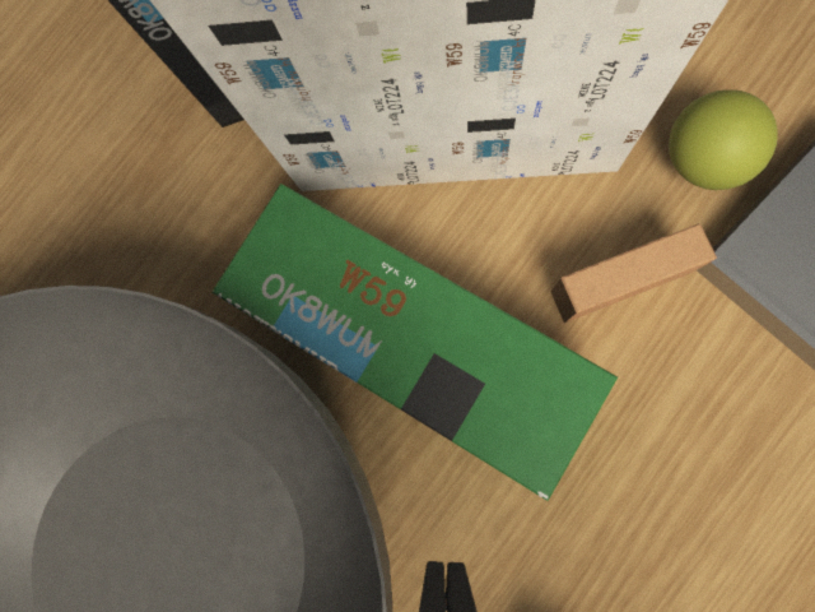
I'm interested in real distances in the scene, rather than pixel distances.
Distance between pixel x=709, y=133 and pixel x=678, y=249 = 4.7 centimeters
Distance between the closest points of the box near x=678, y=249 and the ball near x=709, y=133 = 2.1 centimeters
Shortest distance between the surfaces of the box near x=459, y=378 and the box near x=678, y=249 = 1.6 centimeters
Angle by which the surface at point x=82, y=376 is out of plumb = 46°
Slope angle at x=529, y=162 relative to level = 90°
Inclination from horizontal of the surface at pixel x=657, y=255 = 0°
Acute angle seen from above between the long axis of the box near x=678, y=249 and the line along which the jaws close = 23°
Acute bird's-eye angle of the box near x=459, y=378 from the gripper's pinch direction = 29°
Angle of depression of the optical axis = 80°
